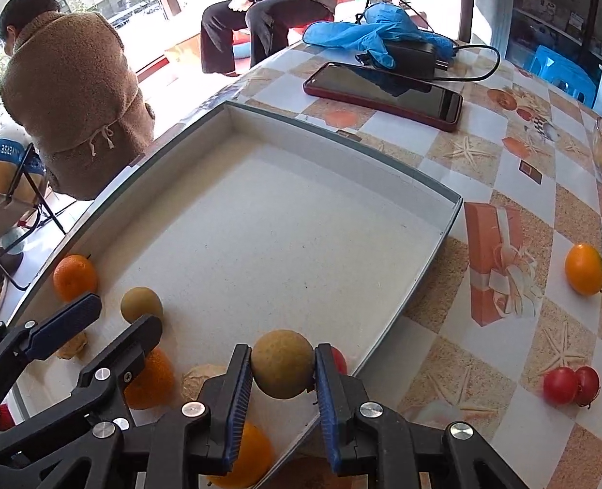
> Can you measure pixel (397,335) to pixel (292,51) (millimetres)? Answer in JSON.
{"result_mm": 379}
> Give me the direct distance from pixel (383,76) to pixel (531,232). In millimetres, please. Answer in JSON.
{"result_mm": 221}
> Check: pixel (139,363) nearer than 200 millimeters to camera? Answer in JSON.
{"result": true}
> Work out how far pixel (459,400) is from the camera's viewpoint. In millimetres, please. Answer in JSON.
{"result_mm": 128}
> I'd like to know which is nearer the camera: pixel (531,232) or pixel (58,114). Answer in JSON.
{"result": "pixel (531,232)"}
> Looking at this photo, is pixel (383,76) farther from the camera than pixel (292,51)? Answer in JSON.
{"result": false}
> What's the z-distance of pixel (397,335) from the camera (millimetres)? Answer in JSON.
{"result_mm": 153}
